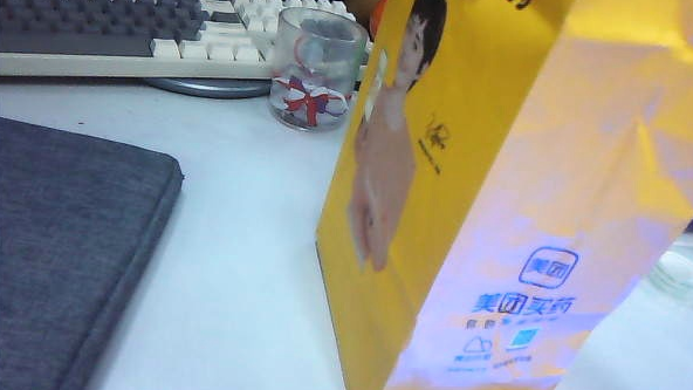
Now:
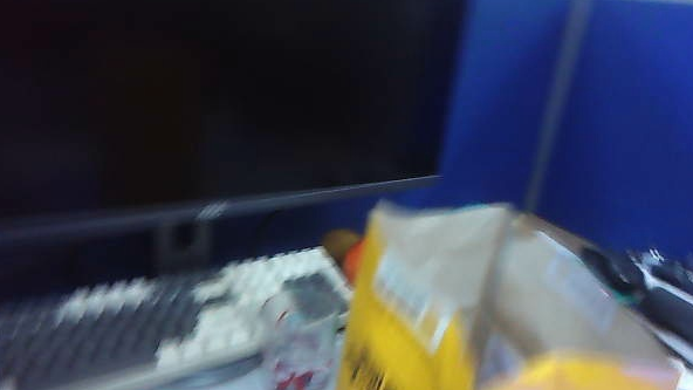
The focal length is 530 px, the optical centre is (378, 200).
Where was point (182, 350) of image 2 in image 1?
[182, 47]
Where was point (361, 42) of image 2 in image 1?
out of view
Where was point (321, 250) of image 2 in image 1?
[343, 5]
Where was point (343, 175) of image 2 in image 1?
out of view
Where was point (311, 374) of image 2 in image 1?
[328, 99]
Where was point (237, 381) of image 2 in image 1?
[241, 100]
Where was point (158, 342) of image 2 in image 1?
[156, 34]
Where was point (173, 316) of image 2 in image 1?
[176, 16]
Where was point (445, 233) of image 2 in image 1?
out of view
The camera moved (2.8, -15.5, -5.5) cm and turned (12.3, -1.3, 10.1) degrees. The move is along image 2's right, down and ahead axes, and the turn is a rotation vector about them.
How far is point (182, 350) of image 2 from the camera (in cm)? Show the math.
Same point in image 1: (182, 47)
Lens distortion: small
With the camera's turn undone = (182, 47) rotated by (-12.3, 1.3, -10.1) degrees = (188, 199)
Disparity in y = 199 - 350 = -151 px
Pixels from centre = 199 - 200 = -1 px
Depth = (focal length * move down - pixels from centre * move ahead) / disparity = (530 * (-15.5) - (-1) * (-5.5)) / (-151) = (-8215 - 5.5) / (-151) = -8220.5 / (-151) = 54.4 cm
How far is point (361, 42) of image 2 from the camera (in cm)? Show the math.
Same point in image 1: out of view, so can't triangulate
Estimated depth ≈ 57.2 cm
